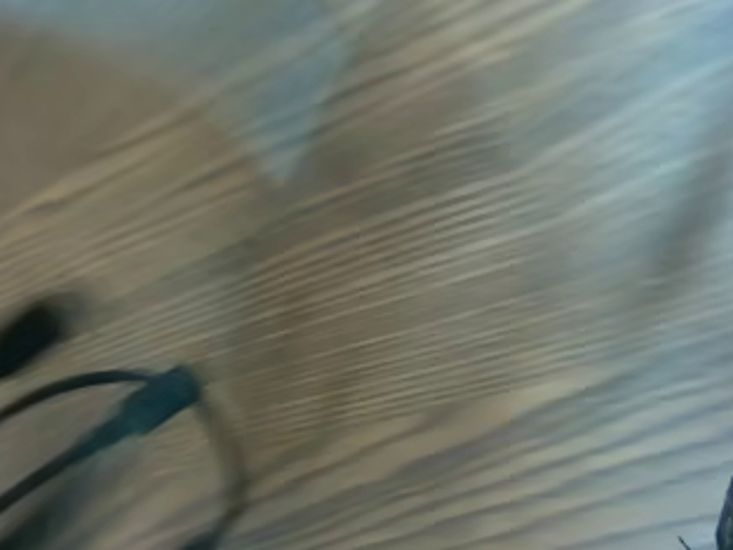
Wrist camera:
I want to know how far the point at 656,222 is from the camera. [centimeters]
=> The camera is 24 cm from the point at 656,222.
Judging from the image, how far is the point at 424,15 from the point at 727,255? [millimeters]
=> It's about 130 mm.
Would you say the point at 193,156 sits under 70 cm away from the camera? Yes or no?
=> yes
